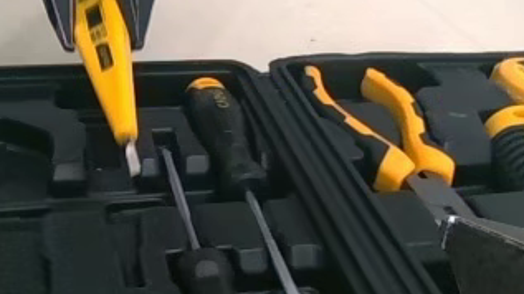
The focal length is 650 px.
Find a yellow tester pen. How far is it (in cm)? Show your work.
Location: (103, 40)
Edges: (88, 74), (130, 60)
Apparent span = √((130 - 88)² + (74 - 60)²) = 44 px
Actual span ≈ 1.7 cm
Distance from the camera = focal length · actual span / apparent span = 650 · 1.7 / 44 = 25.1 cm
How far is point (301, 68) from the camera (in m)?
0.33
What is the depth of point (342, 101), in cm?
34.0
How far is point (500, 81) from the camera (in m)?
0.33
